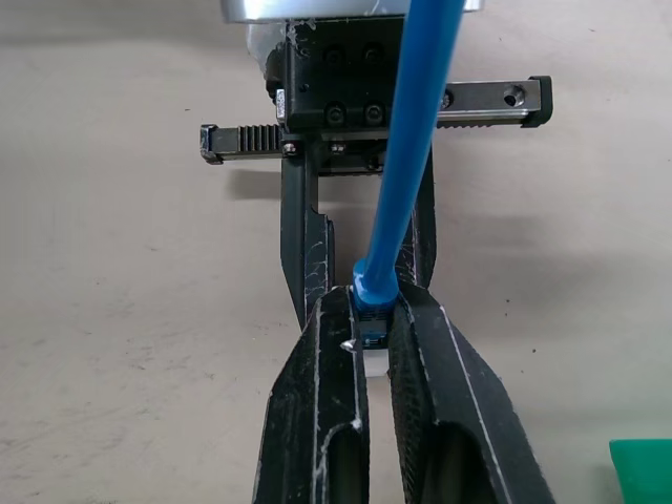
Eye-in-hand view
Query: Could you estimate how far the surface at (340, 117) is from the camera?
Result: 11.0 cm
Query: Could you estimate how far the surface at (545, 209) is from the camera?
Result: 15.6 cm
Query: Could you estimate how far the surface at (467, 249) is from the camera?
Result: 14.8 cm
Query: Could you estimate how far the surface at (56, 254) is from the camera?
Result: 14.4 cm
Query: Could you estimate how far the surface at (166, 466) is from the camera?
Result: 12.0 cm
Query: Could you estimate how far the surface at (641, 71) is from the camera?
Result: 18.3 cm
